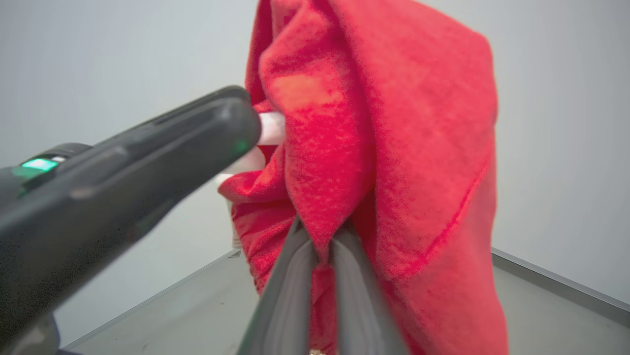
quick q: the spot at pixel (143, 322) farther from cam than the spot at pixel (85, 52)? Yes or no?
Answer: yes
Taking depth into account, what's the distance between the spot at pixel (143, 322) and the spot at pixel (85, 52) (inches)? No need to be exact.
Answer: 27
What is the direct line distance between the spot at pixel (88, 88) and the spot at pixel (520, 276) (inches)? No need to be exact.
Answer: 47
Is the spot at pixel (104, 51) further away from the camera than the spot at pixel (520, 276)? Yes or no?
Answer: no
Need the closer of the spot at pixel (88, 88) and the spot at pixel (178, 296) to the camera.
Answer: spot at pixel (88, 88)
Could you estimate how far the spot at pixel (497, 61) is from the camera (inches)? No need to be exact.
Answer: 20
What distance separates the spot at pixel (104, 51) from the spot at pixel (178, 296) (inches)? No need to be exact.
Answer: 26
